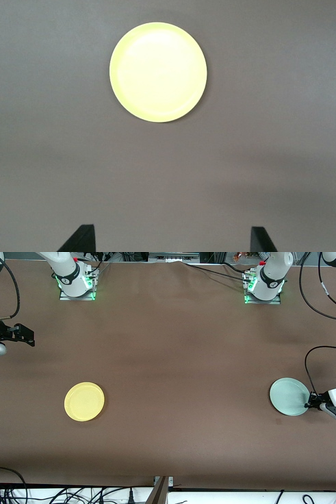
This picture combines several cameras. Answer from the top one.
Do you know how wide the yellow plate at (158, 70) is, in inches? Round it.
7
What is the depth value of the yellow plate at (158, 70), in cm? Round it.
51
